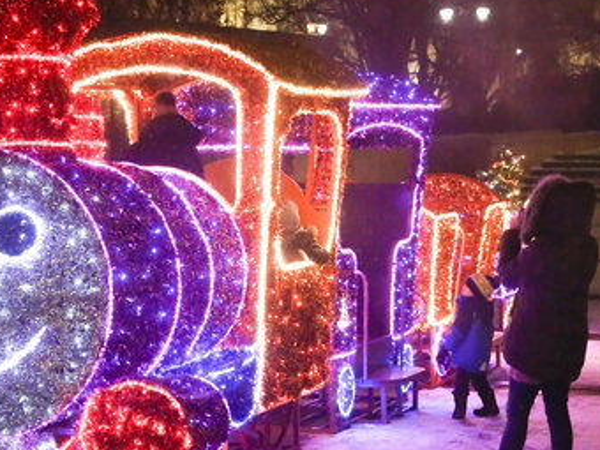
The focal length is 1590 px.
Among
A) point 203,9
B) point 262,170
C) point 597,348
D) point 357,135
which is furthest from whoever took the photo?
point 203,9

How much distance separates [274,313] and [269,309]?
9cm

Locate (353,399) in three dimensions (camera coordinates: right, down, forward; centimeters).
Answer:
(38, 124, 1127)

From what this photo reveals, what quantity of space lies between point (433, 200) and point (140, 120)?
352cm

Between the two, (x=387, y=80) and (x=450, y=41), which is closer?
(x=387, y=80)

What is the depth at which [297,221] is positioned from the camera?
9.94 m

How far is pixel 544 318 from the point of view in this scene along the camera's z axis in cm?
862

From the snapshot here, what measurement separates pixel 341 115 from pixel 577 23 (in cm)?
2748

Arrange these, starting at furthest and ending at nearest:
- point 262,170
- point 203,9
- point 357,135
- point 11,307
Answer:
point 203,9, point 357,135, point 262,170, point 11,307

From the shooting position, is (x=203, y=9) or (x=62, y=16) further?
(x=203, y=9)

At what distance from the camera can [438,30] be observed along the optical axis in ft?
119

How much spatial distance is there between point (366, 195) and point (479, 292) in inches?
48.2

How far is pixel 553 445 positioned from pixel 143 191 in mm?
2629

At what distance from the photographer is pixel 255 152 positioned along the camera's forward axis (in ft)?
30.5

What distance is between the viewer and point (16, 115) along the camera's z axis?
7.93 meters

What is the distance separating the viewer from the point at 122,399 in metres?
7.70

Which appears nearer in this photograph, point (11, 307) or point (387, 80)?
point (11, 307)

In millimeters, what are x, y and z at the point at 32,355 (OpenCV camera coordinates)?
(-1269, 620, 7571)

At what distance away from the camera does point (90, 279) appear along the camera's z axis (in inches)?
298

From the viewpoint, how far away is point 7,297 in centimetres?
751

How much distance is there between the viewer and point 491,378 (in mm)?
13633

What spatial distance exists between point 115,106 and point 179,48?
1807 millimetres

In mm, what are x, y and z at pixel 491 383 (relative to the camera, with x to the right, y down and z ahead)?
(1611, 1336, 13368)
